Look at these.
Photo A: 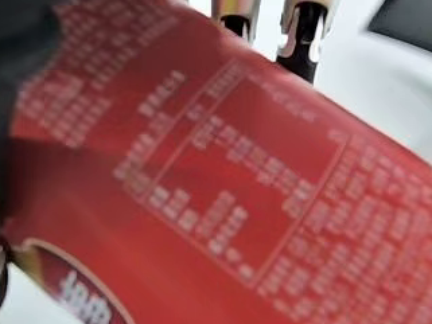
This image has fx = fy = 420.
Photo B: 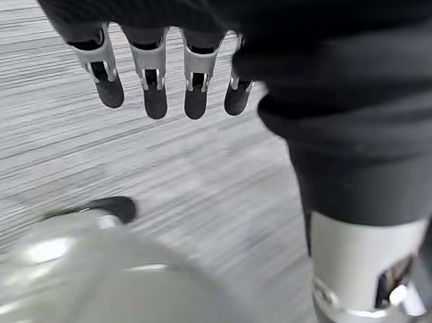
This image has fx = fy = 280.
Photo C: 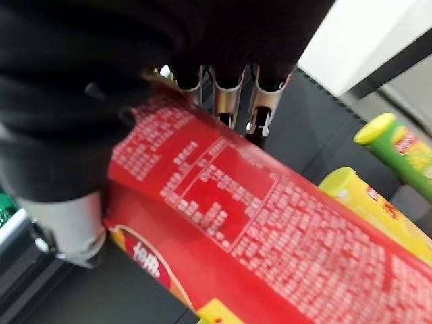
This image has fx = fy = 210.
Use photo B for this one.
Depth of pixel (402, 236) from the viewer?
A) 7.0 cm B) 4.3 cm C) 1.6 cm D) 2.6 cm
A)
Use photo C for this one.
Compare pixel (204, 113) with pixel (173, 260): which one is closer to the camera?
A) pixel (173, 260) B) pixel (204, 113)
A)
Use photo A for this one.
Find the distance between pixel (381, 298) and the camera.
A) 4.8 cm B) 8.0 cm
B)
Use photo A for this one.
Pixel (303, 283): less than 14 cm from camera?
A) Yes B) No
A)
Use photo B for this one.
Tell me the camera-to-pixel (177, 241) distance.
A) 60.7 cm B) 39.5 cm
A)
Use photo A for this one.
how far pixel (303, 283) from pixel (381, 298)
1.4 cm
